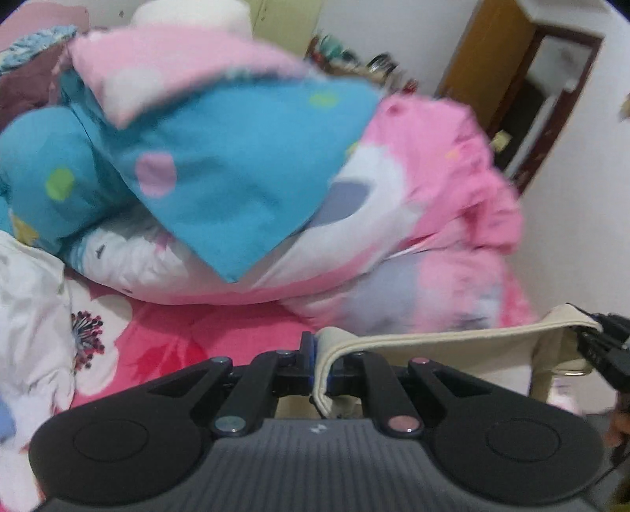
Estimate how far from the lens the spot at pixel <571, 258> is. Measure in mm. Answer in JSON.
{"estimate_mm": 1163}

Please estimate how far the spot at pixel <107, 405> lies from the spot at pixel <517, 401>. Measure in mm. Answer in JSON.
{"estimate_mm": 109}

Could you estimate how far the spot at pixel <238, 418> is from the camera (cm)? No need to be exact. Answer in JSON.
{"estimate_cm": 6}

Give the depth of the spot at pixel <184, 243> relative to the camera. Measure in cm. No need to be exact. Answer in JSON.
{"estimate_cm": 31}

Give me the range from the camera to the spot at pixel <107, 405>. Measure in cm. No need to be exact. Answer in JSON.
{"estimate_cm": 6}

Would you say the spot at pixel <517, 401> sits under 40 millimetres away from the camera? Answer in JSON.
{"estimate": false}

